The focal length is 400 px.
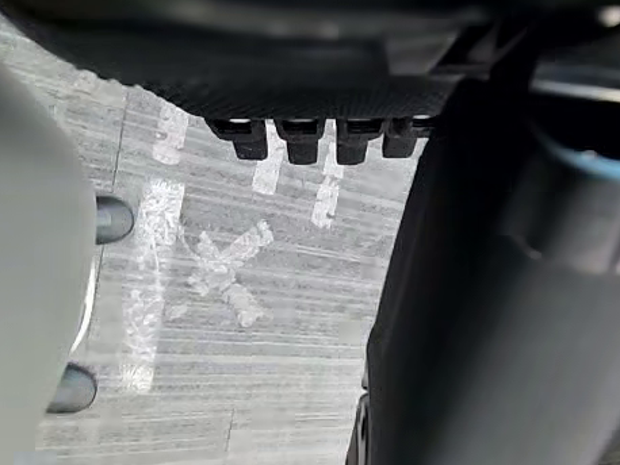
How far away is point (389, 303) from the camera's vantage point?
62 millimetres

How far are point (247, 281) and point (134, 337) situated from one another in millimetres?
193

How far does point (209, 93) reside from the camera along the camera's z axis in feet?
0.21

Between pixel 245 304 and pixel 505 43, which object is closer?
pixel 505 43

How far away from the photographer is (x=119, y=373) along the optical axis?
619 millimetres

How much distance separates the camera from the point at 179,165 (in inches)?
24.65

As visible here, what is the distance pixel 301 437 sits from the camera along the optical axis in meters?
0.78

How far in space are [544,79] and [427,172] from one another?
0.69 inches

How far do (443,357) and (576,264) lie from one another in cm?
1.9

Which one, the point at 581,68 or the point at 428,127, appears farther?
the point at 428,127

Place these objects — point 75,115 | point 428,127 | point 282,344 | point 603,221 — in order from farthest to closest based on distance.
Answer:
1. point 282,344
2. point 75,115
3. point 428,127
4. point 603,221

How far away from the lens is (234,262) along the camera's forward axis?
684mm

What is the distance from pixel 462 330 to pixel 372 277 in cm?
79.0

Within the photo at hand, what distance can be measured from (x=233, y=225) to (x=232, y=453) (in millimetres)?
410

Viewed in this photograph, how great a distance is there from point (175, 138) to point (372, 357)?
2.017 feet

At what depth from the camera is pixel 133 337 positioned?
0.62 meters

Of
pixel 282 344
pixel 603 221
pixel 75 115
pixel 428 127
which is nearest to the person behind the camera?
pixel 603 221

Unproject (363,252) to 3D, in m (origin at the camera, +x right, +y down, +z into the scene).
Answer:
(0.107, 0.039, 0.806)

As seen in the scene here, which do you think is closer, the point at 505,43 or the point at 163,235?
the point at 505,43

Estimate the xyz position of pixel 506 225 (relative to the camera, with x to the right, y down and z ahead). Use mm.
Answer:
(21, -1, 43)

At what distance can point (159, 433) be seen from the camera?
656mm

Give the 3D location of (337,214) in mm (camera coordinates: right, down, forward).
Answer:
(53, -35, 766)

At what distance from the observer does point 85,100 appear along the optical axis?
56.2cm
